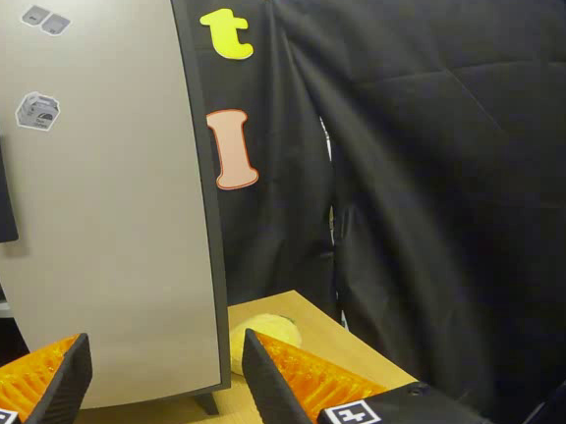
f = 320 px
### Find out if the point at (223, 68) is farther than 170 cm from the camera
no

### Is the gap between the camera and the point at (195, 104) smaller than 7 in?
no

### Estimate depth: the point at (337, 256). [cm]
116.2 cm

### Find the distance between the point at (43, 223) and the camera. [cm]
23.9 cm

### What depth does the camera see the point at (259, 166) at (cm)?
115.9 cm

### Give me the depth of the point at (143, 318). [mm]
325 mm

